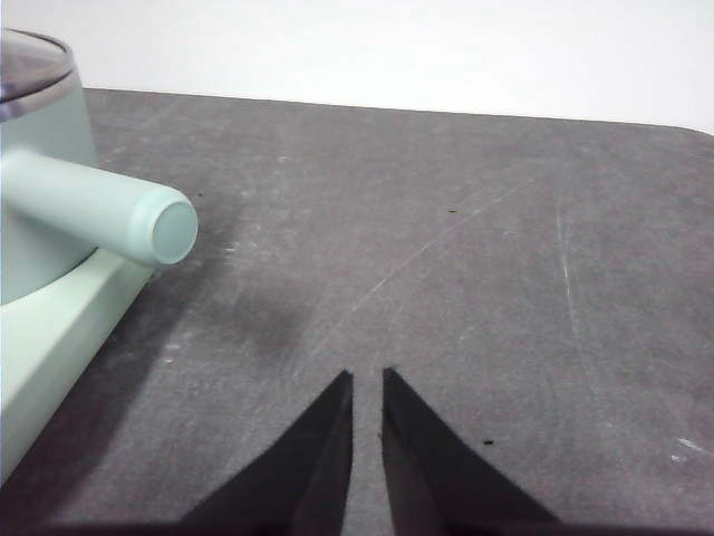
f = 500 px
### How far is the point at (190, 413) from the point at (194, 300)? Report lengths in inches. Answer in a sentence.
The distance is about 3.6 inches.

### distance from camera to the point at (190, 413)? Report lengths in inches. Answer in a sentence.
It's 10.0 inches away.

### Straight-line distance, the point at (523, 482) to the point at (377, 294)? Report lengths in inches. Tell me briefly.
Just about 5.9 inches.

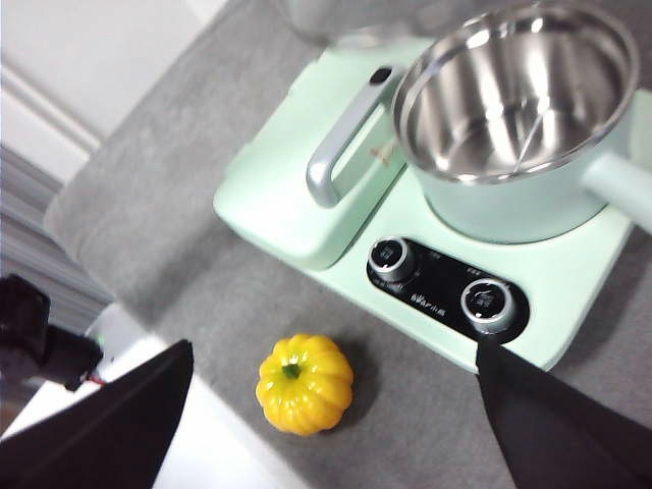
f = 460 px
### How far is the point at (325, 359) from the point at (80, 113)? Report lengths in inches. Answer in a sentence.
The distance is about 54.0 inches.

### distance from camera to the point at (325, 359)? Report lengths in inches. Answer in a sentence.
It's 14.7 inches away.

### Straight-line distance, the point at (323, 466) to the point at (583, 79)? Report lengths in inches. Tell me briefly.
Just about 13.8 inches.

